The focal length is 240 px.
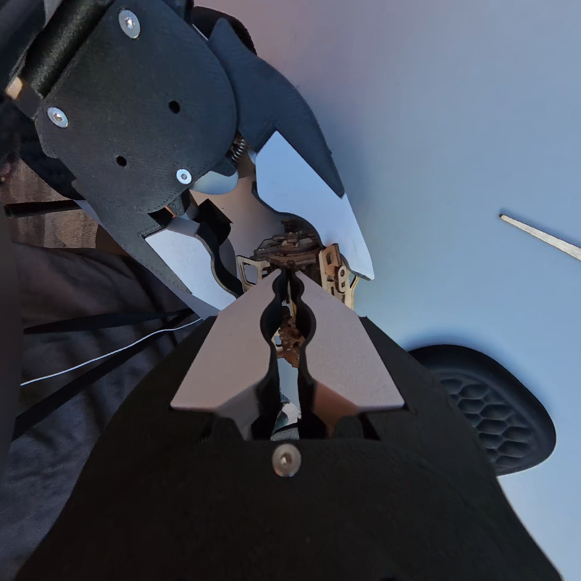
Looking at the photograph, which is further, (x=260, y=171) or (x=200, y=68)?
(x=260, y=171)

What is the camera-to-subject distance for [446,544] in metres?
0.040

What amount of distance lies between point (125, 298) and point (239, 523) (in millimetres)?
319

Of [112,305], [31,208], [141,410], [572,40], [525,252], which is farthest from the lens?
[31,208]

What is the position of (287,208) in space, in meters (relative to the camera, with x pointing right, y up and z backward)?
(-0.001, 0.039, -0.115)

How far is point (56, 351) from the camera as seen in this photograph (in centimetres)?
23.3

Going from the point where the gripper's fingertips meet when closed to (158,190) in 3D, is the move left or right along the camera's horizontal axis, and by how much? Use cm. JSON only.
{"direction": "left", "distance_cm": 5.3}

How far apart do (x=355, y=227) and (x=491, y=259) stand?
4.00 inches

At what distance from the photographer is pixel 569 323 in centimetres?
15.6

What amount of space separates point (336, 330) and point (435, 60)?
0.156 metres

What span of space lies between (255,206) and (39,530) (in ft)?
0.986

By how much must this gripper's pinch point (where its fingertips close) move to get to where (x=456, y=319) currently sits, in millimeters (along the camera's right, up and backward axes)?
(125, -35, -29)

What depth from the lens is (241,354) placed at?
79 millimetres

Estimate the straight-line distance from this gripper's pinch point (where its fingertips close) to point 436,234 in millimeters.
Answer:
103

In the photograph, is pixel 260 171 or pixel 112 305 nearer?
pixel 260 171

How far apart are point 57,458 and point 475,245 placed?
36.3cm

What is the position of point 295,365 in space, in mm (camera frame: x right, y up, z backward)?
(3, -49, -160)

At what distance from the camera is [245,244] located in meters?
0.225

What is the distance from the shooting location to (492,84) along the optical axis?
0.126 meters

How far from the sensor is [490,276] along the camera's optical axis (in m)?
0.162

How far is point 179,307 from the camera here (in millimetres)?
329

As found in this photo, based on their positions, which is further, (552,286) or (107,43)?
(552,286)

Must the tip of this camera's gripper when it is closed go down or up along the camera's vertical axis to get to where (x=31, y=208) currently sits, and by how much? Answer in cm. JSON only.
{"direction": "up", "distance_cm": 19.9}

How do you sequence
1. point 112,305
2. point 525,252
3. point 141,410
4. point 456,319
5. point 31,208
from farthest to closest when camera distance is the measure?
point 31,208
point 112,305
point 456,319
point 525,252
point 141,410

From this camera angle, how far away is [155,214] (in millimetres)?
116

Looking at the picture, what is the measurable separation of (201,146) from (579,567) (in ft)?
1.523

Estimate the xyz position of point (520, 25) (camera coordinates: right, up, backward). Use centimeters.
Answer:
(10.8, 12.5, -11.5)
